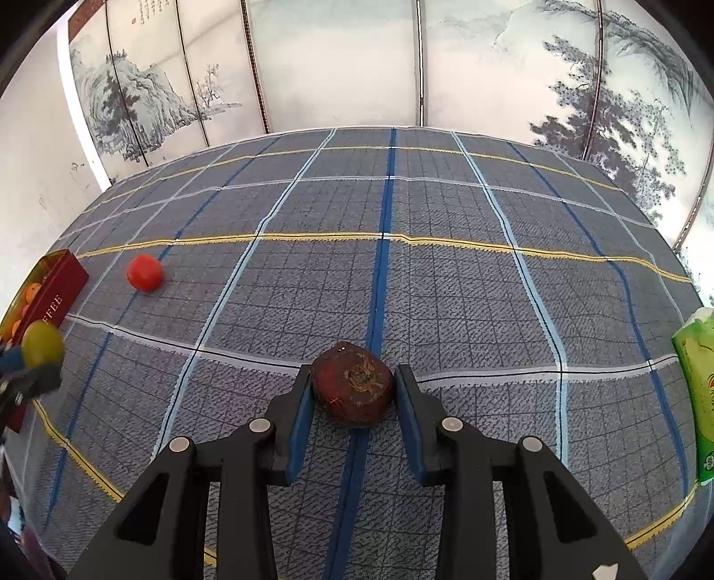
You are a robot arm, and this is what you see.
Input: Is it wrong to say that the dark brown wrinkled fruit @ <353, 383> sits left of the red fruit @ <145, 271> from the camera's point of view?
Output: Yes.
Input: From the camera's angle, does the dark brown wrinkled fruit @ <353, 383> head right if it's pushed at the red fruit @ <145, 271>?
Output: No.
